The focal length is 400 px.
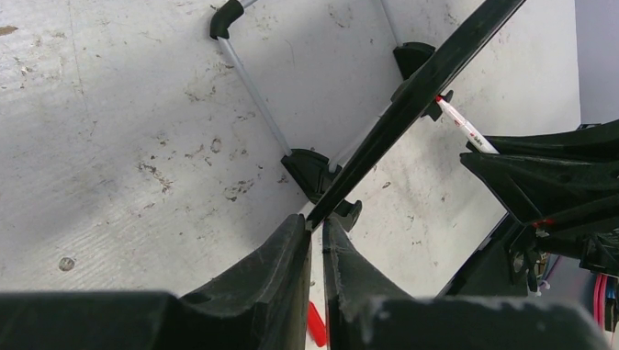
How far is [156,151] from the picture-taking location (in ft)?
0.73

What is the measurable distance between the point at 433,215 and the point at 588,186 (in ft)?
0.51

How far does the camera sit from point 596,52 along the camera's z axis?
670mm

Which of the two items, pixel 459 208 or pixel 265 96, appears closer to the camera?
pixel 265 96

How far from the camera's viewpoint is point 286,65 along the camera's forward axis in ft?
0.89

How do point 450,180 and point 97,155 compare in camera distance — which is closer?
point 97,155

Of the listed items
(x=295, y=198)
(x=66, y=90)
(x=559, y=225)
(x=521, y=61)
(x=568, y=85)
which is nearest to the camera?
(x=66, y=90)

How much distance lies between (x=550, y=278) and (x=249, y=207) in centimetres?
56.6

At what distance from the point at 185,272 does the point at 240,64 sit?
13.0 centimetres

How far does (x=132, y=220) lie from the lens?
0.714 feet

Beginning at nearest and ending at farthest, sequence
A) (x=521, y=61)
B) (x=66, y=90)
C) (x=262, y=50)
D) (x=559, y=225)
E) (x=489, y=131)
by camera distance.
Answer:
(x=66, y=90) < (x=262, y=50) < (x=559, y=225) < (x=489, y=131) < (x=521, y=61)

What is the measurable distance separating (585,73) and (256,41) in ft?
2.30

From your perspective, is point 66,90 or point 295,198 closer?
point 66,90

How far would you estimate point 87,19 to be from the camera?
0.642ft

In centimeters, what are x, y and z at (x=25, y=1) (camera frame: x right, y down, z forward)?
(-12.5, -7.7, 18.0)

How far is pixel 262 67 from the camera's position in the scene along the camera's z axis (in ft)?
0.85

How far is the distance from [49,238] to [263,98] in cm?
14.2

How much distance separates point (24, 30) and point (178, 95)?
7.3 cm

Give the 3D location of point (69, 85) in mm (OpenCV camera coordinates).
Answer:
(-114, -42, 194)

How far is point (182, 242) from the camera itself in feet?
0.78

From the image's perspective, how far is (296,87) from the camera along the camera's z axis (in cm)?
27.8

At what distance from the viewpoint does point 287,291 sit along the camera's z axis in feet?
0.31

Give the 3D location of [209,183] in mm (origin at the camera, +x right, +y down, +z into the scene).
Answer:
(-60, 5, 244)
